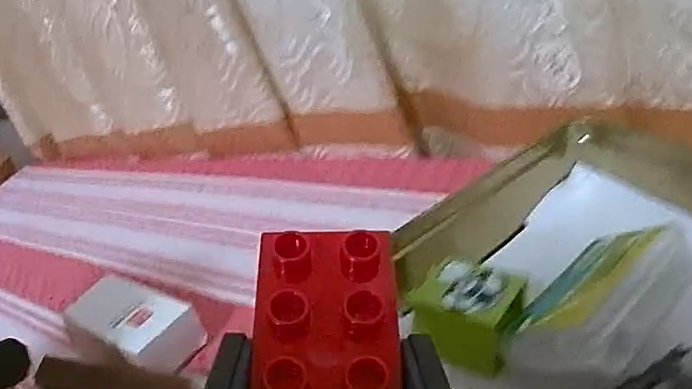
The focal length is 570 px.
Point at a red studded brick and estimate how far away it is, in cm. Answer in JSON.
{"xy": [325, 289], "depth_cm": 12.4}
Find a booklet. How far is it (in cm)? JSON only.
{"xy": [604, 298], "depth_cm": 18.1}
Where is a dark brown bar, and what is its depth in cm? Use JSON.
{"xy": [107, 382], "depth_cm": 25.2}
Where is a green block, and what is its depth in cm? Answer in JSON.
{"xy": [464, 317], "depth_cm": 21.1}
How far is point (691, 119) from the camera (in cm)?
30.1
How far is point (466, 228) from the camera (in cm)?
26.8
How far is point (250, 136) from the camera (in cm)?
46.0
